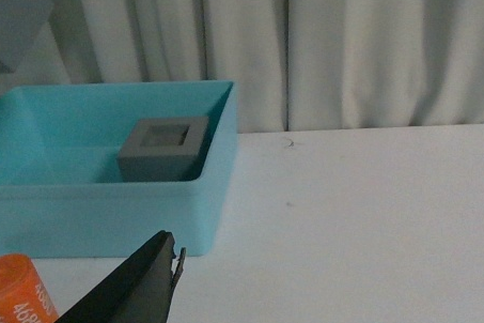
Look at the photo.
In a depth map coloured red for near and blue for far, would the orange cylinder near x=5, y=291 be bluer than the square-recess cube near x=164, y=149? no
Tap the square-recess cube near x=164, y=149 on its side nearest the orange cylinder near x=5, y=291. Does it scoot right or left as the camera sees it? right
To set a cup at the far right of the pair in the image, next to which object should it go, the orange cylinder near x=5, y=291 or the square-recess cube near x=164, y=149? the square-recess cube
